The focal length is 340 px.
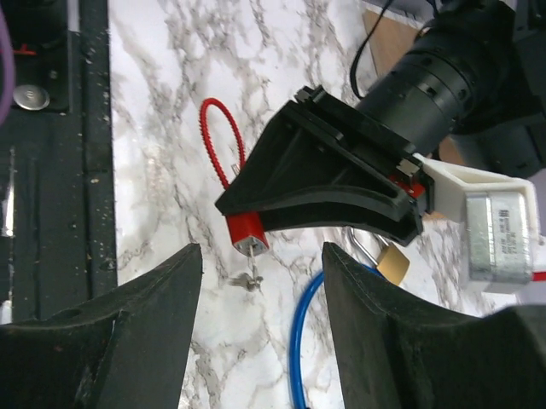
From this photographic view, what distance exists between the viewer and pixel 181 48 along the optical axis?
0.456 m

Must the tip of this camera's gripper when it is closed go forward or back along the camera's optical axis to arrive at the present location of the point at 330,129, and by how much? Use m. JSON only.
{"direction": "forward", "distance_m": 0.044}

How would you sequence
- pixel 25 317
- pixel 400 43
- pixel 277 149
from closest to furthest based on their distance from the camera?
pixel 277 149 < pixel 25 317 < pixel 400 43

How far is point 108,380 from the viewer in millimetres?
64

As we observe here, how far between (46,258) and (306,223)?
0.257 meters

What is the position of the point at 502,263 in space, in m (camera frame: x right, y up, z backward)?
(0.099, -0.025, -0.144)

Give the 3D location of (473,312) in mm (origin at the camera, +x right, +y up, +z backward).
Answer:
(345, -185, -578)

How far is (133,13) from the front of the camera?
43.7 cm

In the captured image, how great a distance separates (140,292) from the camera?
9.0cm

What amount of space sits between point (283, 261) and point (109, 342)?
0.375 meters

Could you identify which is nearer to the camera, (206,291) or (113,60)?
(206,291)

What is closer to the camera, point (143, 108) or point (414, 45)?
point (414, 45)

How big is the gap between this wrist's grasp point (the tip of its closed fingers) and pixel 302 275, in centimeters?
30.4

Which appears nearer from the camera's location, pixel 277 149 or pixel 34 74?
pixel 277 149

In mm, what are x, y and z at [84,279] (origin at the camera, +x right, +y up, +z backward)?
(-189, -73, -328)

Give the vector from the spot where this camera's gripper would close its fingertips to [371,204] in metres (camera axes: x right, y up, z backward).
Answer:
(0.058, 0.020, -0.031)

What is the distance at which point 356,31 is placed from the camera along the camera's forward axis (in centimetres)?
65.5

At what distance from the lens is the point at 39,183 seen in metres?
0.332

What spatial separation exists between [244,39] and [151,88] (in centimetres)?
18.1

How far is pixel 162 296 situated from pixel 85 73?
1.301 feet

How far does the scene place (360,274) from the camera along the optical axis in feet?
0.333

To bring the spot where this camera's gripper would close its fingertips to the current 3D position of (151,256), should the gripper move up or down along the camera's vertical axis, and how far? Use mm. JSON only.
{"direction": "down", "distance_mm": 34}

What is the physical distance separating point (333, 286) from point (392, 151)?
93 millimetres

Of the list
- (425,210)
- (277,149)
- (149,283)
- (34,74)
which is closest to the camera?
(149,283)

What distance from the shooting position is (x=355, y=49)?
63.7cm

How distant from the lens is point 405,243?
0.215 m

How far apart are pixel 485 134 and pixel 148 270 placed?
1.079 ft
